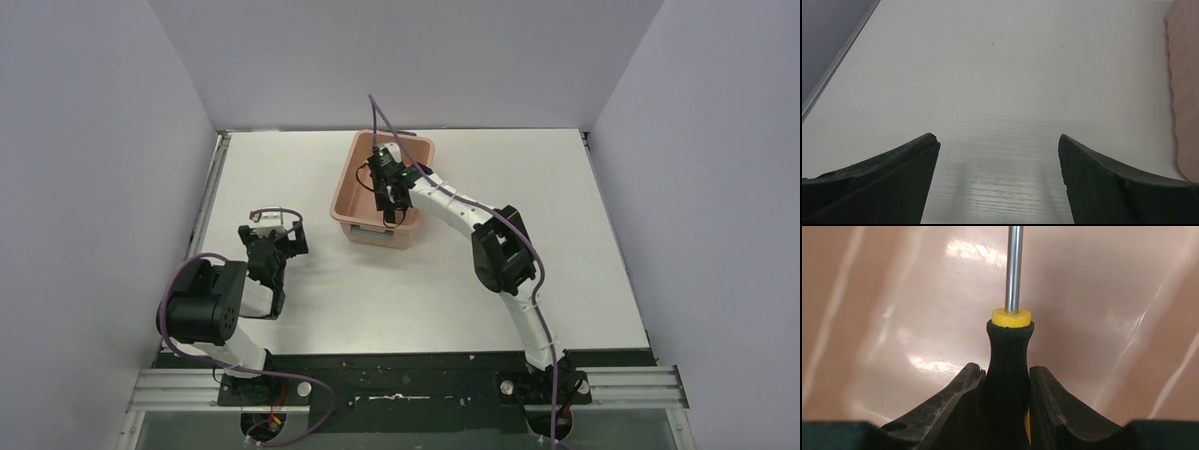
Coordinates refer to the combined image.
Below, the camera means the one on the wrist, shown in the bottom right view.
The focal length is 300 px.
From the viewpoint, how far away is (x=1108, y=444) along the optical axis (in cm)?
3.9

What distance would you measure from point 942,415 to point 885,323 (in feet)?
0.41

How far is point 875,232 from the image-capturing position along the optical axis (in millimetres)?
155

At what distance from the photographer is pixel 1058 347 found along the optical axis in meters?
0.19

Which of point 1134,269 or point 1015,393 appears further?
point 1134,269

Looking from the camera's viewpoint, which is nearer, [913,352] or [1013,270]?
[1013,270]

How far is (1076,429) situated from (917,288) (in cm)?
14.3

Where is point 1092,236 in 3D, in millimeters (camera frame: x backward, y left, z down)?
(-171, -54, -59)

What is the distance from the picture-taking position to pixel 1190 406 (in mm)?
148

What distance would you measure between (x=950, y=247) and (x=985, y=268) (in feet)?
0.08

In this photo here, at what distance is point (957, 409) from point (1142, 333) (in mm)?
141

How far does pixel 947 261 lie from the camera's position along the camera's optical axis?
18.0 cm

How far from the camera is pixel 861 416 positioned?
0.21m

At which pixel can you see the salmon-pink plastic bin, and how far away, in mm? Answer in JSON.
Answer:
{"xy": [1173, 272], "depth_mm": 174}

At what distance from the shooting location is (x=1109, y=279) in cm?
17.6

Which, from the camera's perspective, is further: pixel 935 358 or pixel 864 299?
pixel 935 358

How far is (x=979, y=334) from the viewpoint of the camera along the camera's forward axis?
19.0 cm

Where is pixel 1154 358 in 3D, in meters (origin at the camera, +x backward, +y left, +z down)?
(-0.177, -0.092, 0.012)
